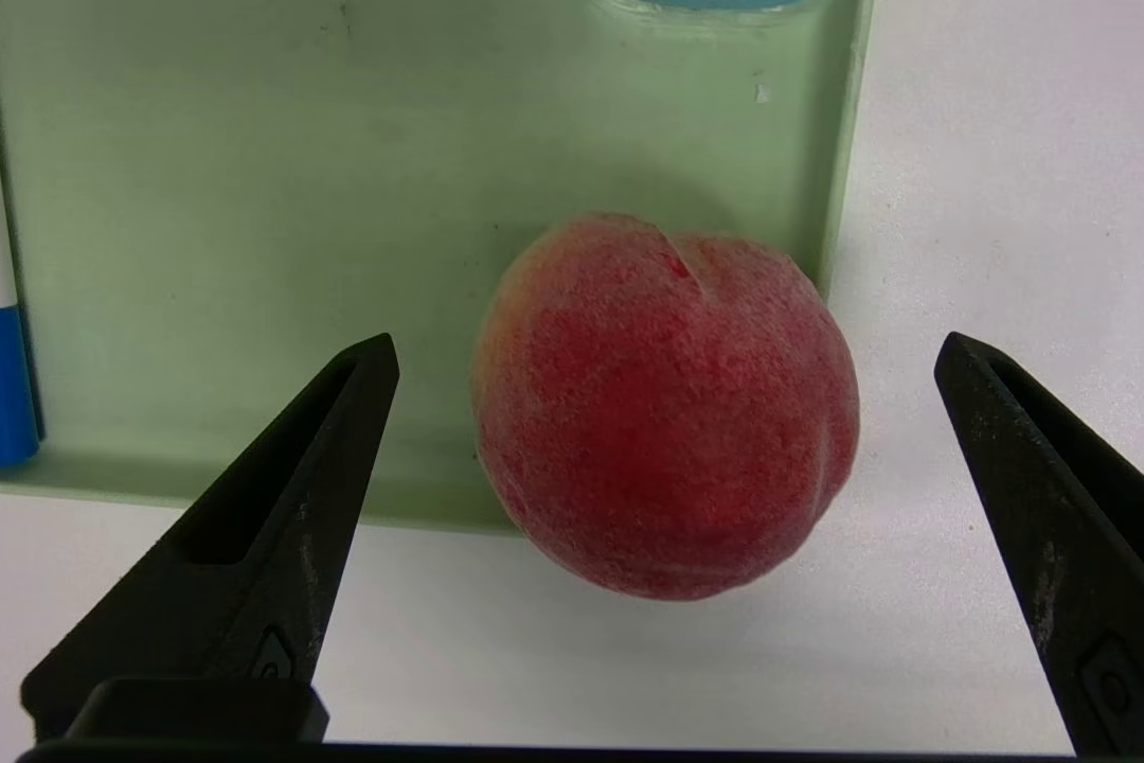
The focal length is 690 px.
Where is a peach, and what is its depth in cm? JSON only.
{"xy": [667, 388], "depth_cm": 10.4}
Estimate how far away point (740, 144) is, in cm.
15.0
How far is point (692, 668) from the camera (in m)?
0.180
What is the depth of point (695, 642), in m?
0.178
